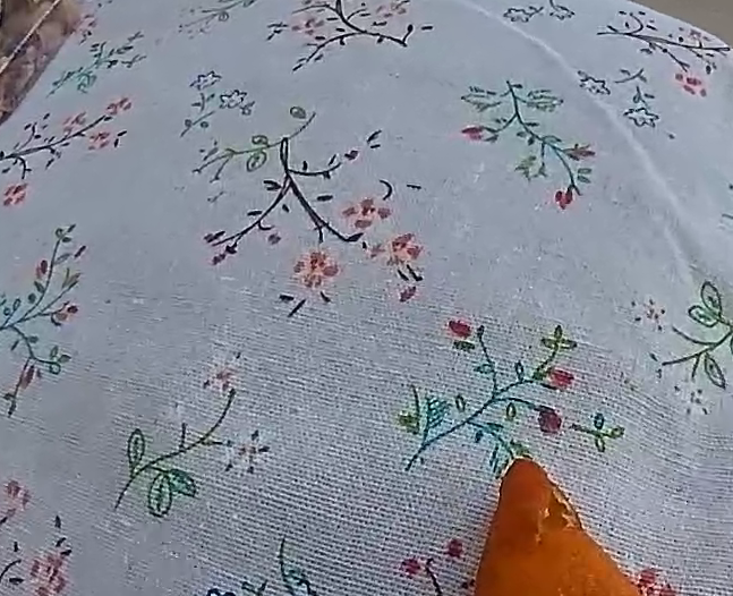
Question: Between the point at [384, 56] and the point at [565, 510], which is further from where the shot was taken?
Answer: point at [384, 56]

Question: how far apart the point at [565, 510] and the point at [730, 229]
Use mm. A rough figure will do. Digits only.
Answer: 102

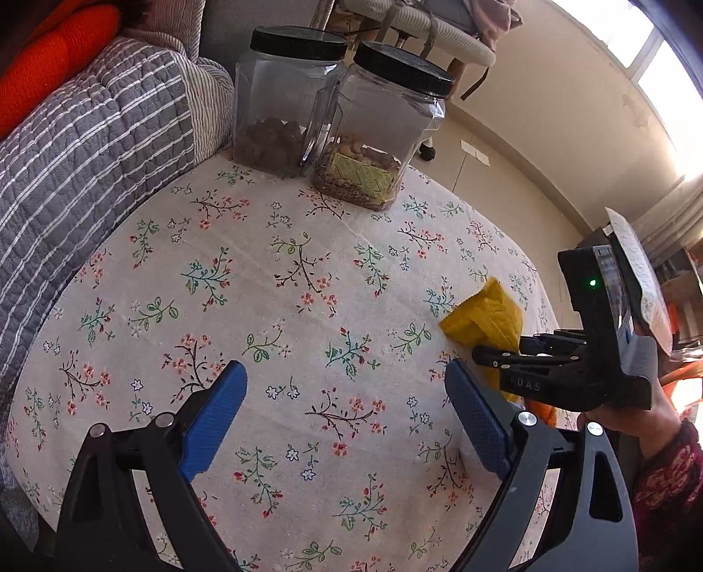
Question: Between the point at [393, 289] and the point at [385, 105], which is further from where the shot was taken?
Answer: point at [393, 289]

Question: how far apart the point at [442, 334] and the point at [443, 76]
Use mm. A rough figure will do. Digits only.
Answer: 235

